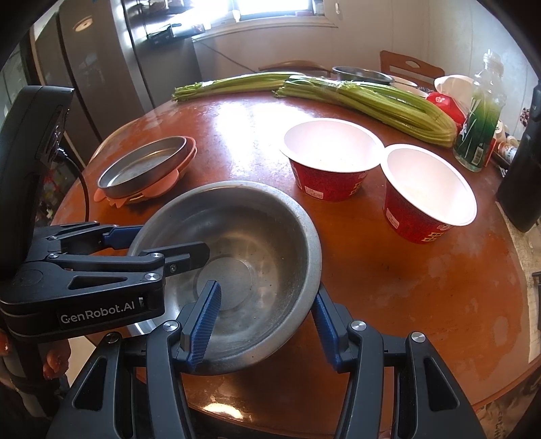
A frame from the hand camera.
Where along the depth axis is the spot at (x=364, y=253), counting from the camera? 166 mm
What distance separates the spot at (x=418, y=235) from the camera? 151 mm
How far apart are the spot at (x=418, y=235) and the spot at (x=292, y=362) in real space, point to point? 149 mm
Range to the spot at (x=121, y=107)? 714 mm
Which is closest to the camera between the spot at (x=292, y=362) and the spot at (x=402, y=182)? the spot at (x=292, y=362)
